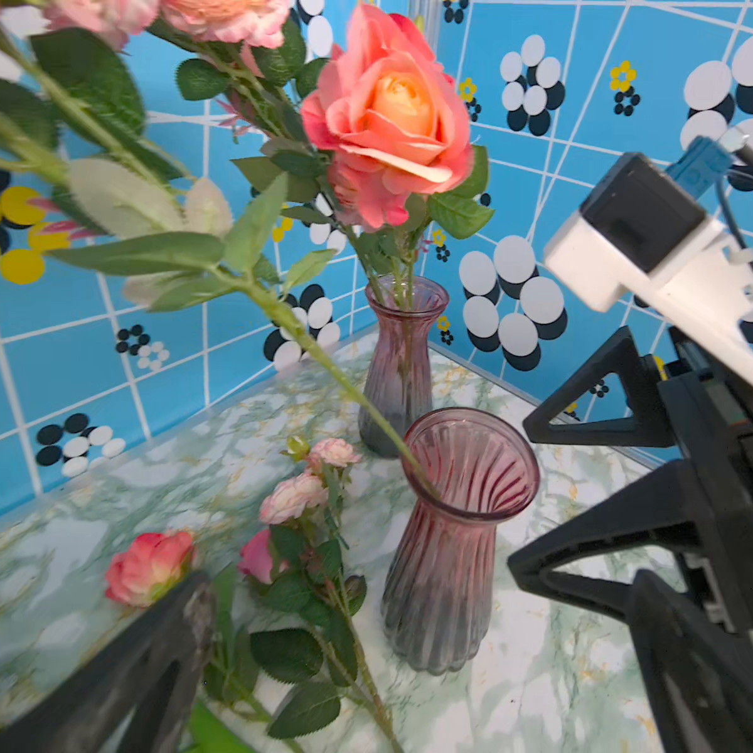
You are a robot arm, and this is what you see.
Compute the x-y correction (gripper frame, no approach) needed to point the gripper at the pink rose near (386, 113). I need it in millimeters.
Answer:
The gripper should go 12 mm to the left and 93 mm up.
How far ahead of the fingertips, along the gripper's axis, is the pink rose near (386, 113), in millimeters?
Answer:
Estimated 148 mm.
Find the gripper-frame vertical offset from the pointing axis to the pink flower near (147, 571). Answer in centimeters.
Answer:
It's 24.5 cm down in the gripper's frame.
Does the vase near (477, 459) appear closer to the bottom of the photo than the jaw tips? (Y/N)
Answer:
N.
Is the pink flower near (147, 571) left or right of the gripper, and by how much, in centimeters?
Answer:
23.7 cm to the left.
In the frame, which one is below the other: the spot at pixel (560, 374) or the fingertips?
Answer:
In the frame, the fingertips are below the spot at pixel (560, 374).
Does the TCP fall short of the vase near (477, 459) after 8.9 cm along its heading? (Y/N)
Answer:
Y
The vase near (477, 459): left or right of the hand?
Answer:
I'm going with right.
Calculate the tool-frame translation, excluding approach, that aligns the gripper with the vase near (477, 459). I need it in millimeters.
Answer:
The sideways and vertical offset from the gripper's axis to the vase near (477, 459) is 53 mm to the right and 137 mm down.
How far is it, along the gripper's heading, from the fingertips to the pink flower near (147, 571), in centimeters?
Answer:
About 19.2 cm along the axis.
